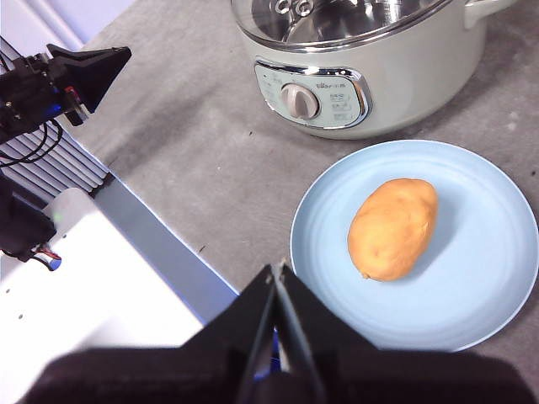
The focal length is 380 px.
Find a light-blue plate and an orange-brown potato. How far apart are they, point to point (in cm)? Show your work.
Light-blue plate: pixel (484, 287), depth ≈ 30.3 cm
Orange-brown potato: pixel (395, 228), depth ≈ 29.4 cm
Offset across the image ≈ 8.7 cm
Depth offset = 30.3 − 29.4 = 0.9 cm
Straight-line distance = √(offset across the image² + depth offset²) = √(8.7² + 0.9²) = 8.7 cm
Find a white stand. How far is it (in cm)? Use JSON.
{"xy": [85, 287], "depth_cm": 43.9}
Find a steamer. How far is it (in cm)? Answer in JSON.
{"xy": [404, 80], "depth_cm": 33.0}
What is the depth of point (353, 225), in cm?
32.1
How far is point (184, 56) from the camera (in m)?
0.609
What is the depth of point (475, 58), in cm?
36.7
